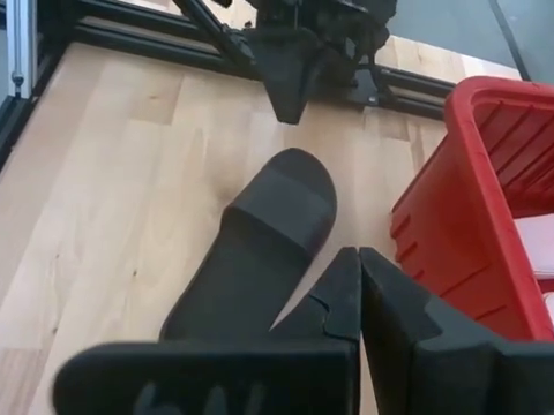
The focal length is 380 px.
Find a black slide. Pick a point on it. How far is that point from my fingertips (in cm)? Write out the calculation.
Where the fingertips would meet: at (363, 269), depth: about 10.9 cm
Black slide: at (260, 248), depth: about 37.2 cm
Ahead = object depth - fingertip depth = 37.2 - 10.9 = 26.3 cm
Right of the fingertips: about -7.7 cm
Down from the fingertips: about 2.4 cm
Total distance = sqrt(ahead^2 + right^2 + down^2) = sqrt(26.3^2 + (-7.7)^2 + 2.4^2) = 27.5 cm
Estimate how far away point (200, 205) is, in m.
0.419
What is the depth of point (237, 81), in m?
0.529
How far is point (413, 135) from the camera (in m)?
0.575
